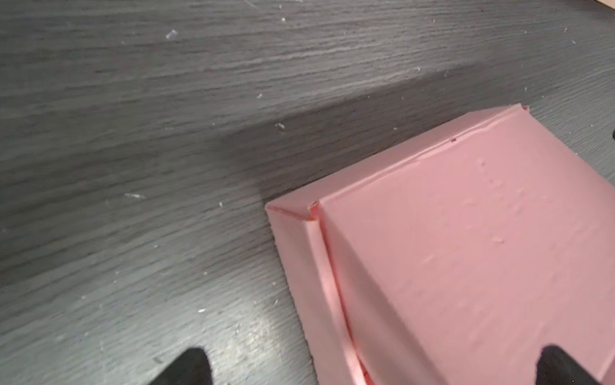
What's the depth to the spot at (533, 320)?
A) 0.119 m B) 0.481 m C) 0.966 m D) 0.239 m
A
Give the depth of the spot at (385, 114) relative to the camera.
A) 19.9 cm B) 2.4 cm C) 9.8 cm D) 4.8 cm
A
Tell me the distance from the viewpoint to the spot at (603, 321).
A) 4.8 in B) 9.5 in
A
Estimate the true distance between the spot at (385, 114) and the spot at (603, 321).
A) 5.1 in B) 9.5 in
A
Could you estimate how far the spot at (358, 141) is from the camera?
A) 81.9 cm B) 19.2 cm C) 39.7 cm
B
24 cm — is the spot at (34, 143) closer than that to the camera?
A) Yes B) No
A
